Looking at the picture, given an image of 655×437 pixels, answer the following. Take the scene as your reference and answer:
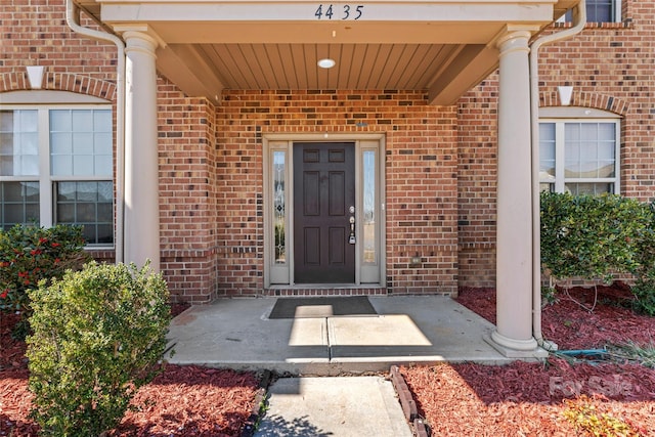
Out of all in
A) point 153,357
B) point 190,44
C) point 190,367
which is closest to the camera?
point 153,357

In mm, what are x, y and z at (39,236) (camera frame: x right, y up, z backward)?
(-2842, -182, -3668)

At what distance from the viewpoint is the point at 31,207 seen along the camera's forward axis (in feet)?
16.4

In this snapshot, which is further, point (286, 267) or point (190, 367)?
point (286, 267)

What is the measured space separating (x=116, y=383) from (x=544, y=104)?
5.95 metres

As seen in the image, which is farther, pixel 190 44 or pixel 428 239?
pixel 428 239

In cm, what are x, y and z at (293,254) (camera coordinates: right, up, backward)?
(-49, -51, -532)

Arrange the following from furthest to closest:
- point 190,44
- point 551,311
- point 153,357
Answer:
point 551,311 → point 190,44 → point 153,357

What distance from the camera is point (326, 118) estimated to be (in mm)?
5133

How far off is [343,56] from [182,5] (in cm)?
170

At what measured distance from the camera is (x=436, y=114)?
5.14m

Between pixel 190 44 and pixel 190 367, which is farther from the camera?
pixel 190 44

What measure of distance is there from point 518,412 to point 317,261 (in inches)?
131

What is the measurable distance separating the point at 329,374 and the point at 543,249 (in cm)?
274

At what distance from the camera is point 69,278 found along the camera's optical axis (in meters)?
2.07

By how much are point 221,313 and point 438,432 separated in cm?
290

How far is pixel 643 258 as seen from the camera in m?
4.40

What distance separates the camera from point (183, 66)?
3.71 m

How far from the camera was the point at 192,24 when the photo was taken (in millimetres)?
3010

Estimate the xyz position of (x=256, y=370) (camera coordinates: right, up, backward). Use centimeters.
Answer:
(-57, -122, -297)

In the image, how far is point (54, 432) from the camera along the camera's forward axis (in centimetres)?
186

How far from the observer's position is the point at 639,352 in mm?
3273

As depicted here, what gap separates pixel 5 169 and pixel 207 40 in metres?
3.80
